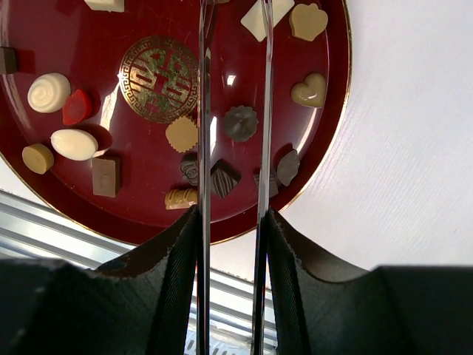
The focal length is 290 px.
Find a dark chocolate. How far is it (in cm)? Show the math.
Position in the image: (288, 166)
Endpoints: (279, 179), (297, 155)
Size in pixels = √((297 - 279)² + (179 - 155)²) = 30 px
Physical size ≈ 2.6 cm
Distance from the camera = focal length × physical size / size in pixels = 290 × 2.6 / 30 = 25.1 cm
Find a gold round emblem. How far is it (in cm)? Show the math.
Position in the image: (158, 68)
Endpoints: (158, 36), (158, 122)
Size in pixels = 122 - 36 = 86 px
Physical size ≈ 6.9 cm
Distance from the camera = focal length × physical size / size in pixels = 290 × 6.9 / 86 = 23.3 cm
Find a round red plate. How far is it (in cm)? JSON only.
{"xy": [58, 36], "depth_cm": 23.3}
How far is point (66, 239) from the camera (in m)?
0.31
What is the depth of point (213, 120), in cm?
25.2
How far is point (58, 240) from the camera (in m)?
0.31
